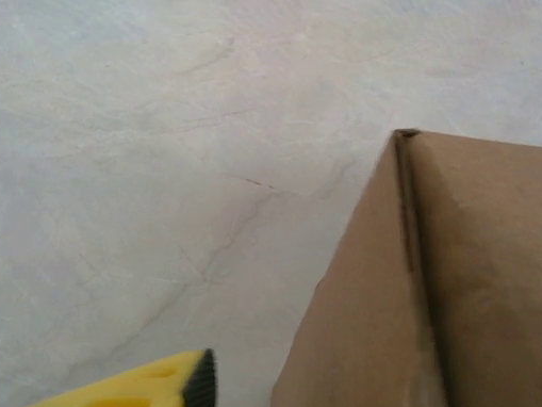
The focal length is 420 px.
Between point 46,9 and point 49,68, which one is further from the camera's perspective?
point 46,9

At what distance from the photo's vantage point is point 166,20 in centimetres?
33.1

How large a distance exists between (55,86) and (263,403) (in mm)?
236

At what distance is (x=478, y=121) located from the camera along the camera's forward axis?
304 millimetres

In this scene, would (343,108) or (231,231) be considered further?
(343,108)

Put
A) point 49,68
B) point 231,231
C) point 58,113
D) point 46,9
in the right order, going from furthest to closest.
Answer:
1. point 46,9
2. point 49,68
3. point 58,113
4. point 231,231

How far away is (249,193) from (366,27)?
20.4 centimetres

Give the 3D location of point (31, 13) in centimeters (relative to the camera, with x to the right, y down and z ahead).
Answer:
(-17.9, -14.2, 31.9)

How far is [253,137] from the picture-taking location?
27.2 centimetres

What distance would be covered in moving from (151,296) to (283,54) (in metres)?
0.209

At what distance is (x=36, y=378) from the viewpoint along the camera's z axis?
0.181m

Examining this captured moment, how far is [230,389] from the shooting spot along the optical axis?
0.186m

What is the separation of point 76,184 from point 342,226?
15.3cm

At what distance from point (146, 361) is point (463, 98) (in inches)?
11.26

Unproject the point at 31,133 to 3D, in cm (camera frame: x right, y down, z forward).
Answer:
(-14.4, -4.2, 25.6)

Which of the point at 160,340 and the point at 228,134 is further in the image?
the point at 228,134

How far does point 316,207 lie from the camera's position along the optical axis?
24.6 cm

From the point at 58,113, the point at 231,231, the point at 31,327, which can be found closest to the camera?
the point at 31,327

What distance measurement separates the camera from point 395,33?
14.02 inches

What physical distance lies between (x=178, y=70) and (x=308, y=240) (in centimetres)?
15.9

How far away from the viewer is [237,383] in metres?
0.188

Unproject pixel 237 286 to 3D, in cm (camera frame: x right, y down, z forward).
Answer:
(-1.7, 4.2, 21.4)

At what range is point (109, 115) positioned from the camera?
10.65 inches
